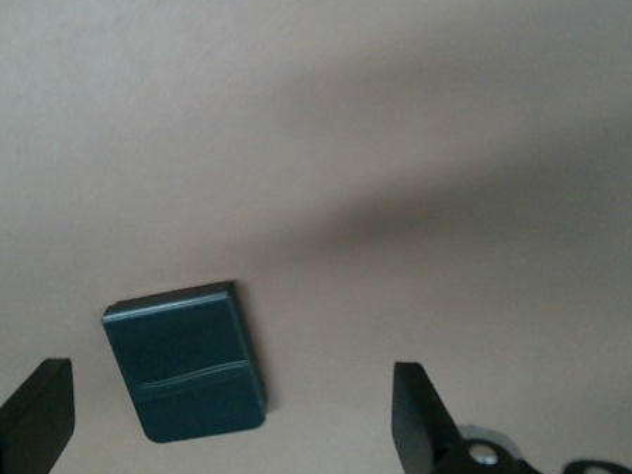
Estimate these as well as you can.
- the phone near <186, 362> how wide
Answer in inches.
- 3.0 in
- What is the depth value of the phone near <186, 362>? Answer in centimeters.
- 29.0 cm
